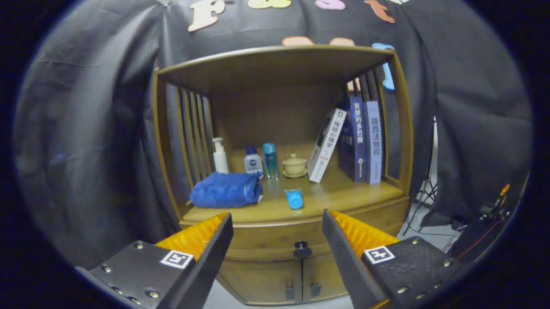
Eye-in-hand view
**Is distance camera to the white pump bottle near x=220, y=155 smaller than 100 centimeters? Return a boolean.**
True

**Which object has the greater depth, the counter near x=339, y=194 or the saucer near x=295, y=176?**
The saucer.

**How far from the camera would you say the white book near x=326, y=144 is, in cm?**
49.6 centimeters.

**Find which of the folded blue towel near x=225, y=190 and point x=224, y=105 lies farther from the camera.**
Point x=224, y=105.

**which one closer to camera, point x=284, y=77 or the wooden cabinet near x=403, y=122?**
The wooden cabinet near x=403, y=122.

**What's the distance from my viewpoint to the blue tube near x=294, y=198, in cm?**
38.2 centimeters.

